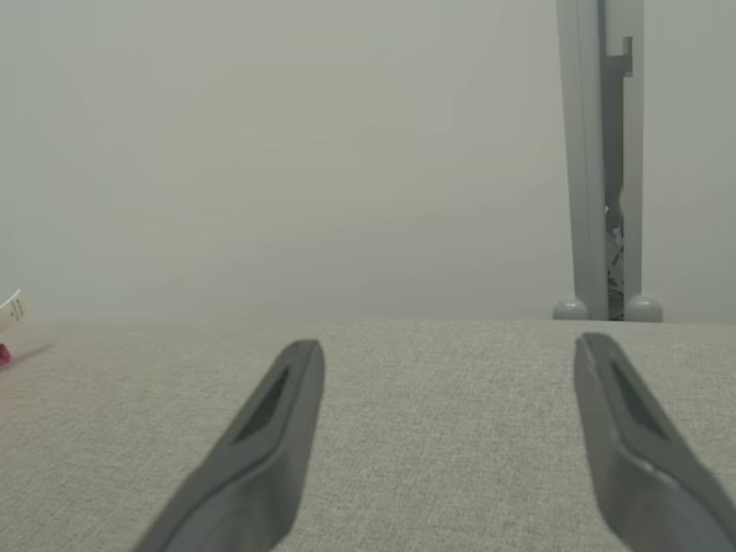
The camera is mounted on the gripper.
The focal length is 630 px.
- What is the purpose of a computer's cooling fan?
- A cooling fan moves air through the computer to carry heat away from its components.
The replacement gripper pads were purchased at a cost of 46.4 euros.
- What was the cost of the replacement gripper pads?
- 46.4 euros
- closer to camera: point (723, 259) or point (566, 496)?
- Point (566, 496).
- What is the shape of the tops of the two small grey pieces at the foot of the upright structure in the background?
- Rounded, like domes
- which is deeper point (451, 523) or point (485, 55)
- Point (485, 55).
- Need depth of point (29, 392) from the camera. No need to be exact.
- 42 centimeters.
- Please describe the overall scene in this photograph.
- Two grey gripper fingers extend over a flat, light grey surface with a fine, fabric-like texture. A plain, pale backdrop fills the area behind it, interrupted by a grey upright structure on the right. Parts of a whitish object and a pinkish-red object are visible at the left edge.
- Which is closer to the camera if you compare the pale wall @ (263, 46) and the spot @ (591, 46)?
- The spot @ (591, 46).
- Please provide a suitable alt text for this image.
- A robotic gripper's two fingers reach over a mostly empty, textured grey surface before a pale backdrop.
